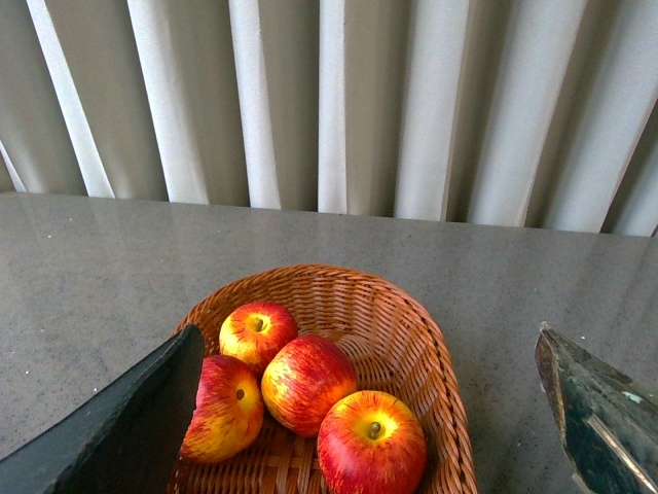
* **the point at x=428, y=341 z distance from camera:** 13.6in
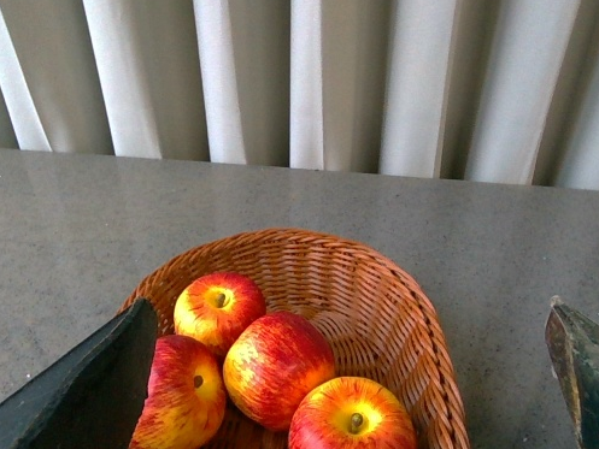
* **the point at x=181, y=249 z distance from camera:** 21.2in
